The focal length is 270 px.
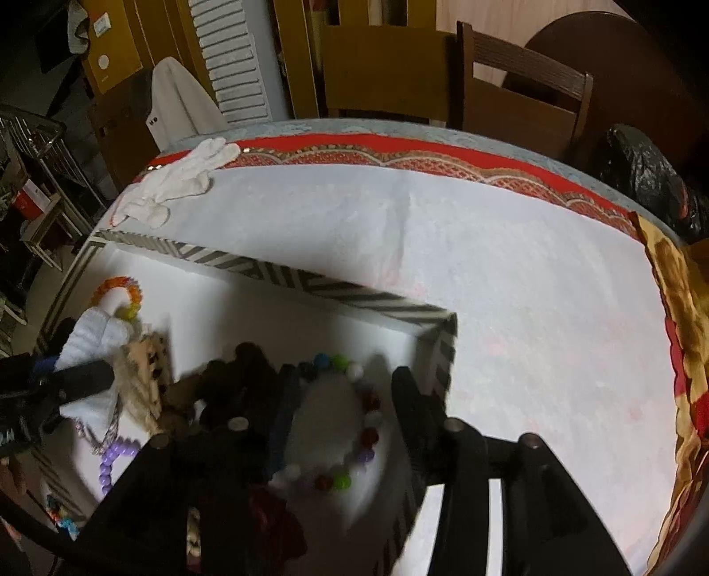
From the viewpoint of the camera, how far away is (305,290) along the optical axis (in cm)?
15.1

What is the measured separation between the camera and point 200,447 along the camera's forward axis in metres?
0.065

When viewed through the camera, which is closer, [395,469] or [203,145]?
[395,469]

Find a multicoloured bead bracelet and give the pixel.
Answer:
(370, 417)

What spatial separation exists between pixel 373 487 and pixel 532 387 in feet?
0.367

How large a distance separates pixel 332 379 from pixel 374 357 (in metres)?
0.026

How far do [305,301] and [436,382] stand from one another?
0.287 ft

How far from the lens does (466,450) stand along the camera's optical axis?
2.54 inches

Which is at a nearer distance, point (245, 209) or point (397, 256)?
point (397, 256)

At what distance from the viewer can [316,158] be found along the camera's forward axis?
0.256 m

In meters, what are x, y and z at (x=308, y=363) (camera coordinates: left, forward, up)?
(0.018, 0.144, -0.033)

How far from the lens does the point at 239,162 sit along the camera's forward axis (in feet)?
0.882

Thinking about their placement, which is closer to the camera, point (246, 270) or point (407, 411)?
point (407, 411)

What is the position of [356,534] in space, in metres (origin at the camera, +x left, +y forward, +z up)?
(-0.007, 0.102, -0.118)

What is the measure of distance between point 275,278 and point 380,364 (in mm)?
76

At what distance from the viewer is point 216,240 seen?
0.208m

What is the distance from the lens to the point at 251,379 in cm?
12.5

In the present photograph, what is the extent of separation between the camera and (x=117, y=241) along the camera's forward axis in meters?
0.196
